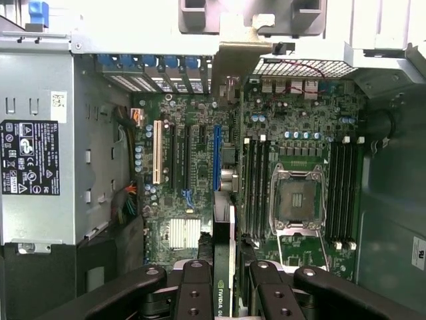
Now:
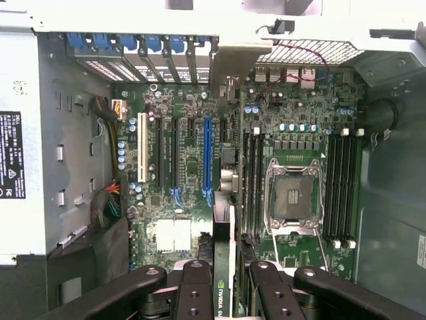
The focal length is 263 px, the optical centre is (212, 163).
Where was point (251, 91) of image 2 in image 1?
[258, 100]
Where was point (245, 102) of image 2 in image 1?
[253, 111]
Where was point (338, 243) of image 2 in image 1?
[339, 244]
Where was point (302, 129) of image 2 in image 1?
[306, 137]
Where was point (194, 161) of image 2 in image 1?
[204, 165]
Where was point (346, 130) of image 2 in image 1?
[347, 138]
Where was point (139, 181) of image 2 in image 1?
[154, 182]
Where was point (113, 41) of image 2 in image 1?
[136, 59]
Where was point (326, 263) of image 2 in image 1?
[328, 263]
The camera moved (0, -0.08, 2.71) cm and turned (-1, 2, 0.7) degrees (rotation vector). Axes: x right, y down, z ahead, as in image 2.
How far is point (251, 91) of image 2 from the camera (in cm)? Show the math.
In image 1: (258, 100)
Lens distortion: small
With the camera's turn undone = (258, 100) rotated by (1, -2, -0.7) degrees = (248, 95)
Parallax in y = 95 - 91 = 4 px, too small to triangulate
Estimated depth ≈ 32.7 cm
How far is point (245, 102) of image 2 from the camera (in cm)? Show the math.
In image 1: (253, 111)
Lens distortion: small
With the camera's turn undone = (253, 111) rotated by (1, -2, -0.7) degrees = (243, 106)
Parallax in y = 106 - 102 = 4 px, too small to triangulate
Estimated depth ≈ 33.6 cm
